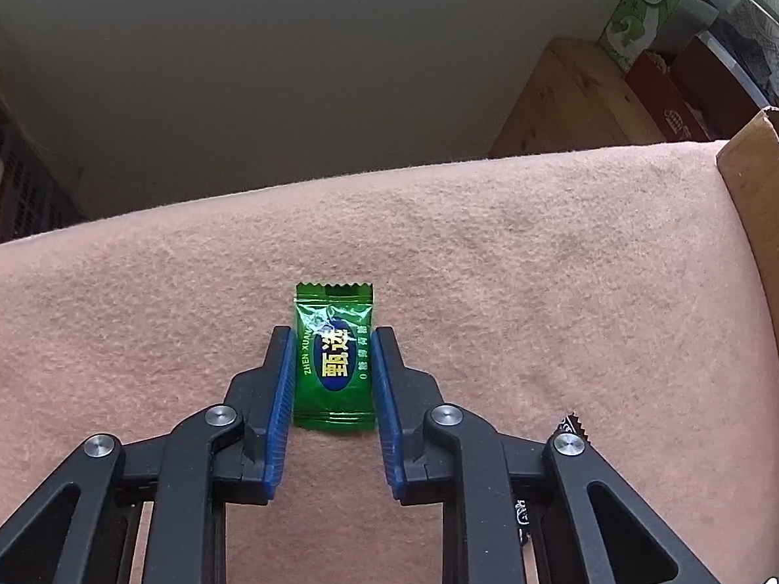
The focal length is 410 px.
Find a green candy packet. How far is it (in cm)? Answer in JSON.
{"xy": [332, 395], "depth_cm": 11.3}
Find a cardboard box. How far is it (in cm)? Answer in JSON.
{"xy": [649, 81], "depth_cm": 55.5}
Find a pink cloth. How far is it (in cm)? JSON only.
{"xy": [594, 283], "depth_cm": 14.2}
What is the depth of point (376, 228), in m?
0.144
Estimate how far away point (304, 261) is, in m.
0.137
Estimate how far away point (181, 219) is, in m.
0.142
